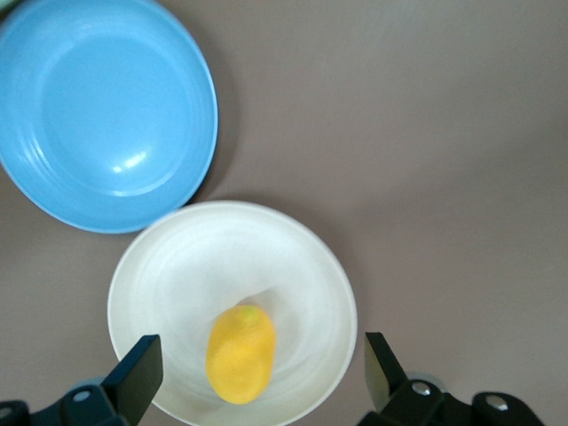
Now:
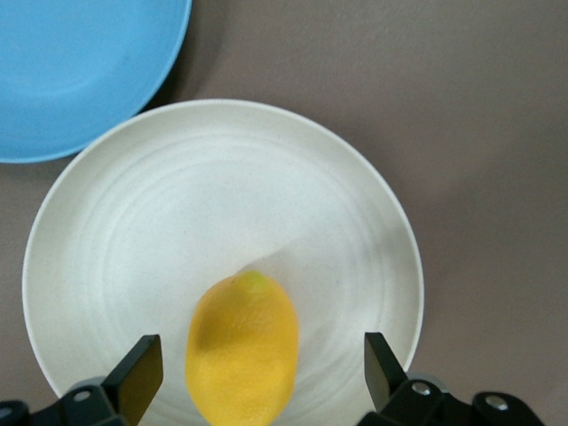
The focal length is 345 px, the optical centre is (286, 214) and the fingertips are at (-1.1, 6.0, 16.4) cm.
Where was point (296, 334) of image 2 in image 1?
[273, 345]
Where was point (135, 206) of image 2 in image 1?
[175, 257]
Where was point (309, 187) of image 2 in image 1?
[287, 251]
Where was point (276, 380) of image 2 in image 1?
[258, 373]
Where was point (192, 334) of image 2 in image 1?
[210, 342]
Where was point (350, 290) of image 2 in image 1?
[313, 316]
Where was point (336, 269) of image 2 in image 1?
[304, 302]
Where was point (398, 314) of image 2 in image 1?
[342, 334]
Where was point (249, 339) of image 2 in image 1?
[243, 349]
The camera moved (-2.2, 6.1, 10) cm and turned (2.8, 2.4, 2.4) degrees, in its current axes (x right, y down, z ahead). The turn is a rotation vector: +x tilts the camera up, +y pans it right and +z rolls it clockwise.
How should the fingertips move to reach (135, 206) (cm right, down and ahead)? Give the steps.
Same point in image 1: (175, 257)
Lens distortion: small
Without the rotation = (175, 257) rotated by (-2.8, -2.4, -2.4) degrees = (160, 280)
Parallax in y = 280 − 206 = 74 px
Pixels from centre = 280 − 214 = 66 px
Depth = (focal length × move down − pixels from centre × move ahead) ÷ parallax = (345 × 6.1 − 66 × 10) ÷ 74 = (2104.5 − 660) ÷ 74 = 1444.5 ÷ 74 = 19.5 cm
Right of the camera = (x − centre x) × depth ÷ focal length = (135 − 286) × 19.5 ÷ 345 = -8.5 cm
Down from the camera = (y − centre y) × depth ÷ focal length = (206 − 214) × 19.5 ÷ 345 = -0.5 cm
From the fingertips = (right, down, depth) − fingertips = (-8.5, -0.5, 19.5) − (-1.1, 6.0, 16.4) = (-7.4, -6.5, 3.1) cm
Between the fingers? no
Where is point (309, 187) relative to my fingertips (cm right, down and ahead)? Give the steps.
Same point in image 1: (287, 251)
Lens distortion: small
Without the rotation = (287, 251) rotated by (-2.8, -2.4, -2.4) degrees = (274, 268)
Parallax in y = 268 − 187 = 81 px
Pixels from centre = 268 − 214 = 54 px
Depth = (focal length × move down − pixels from centre × move ahead) ÷ parallax = (345 × 6.1 − 54 × 10) ÷ 81 = (2104.5 − 540) ÷ 81 = 1564.5 ÷ 81 = 19.3 cm
Right of the camera = (x − centre x) × depth ÷ focal length = (309 − 286) × 19.3 ÷ 345 = 1.3 cm
Down from the camera = (y − centre y) × depth ÷ focal length = (187 − 214) × 19.3 ÷ 345 = -1.5 cm
From the fingertips = (right, down, depth) − fingertips = (1.3, -1.5, 19.3) − (-1.1, 6.0, 16.4) = (2.4, -7.5, 2.9) cm
Between the fingers? no
